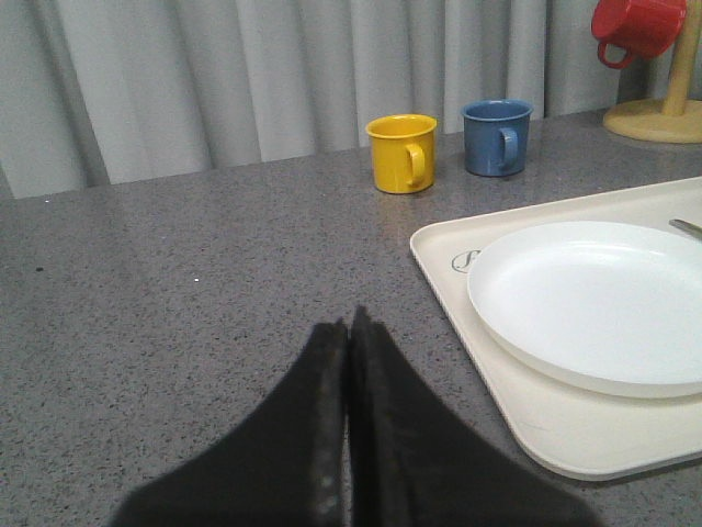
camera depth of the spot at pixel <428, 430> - 7.6 cm.
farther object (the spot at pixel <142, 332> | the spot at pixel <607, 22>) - The spot at pixel <607, 22>.
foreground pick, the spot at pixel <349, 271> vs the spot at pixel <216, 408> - The spot at pixel <216, 408>.
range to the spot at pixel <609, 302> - 38.3 cm.
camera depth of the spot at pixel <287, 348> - 37.9 cm.
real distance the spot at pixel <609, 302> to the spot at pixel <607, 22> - 40.2 cm.
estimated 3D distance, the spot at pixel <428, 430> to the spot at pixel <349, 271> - 38.5 cm.
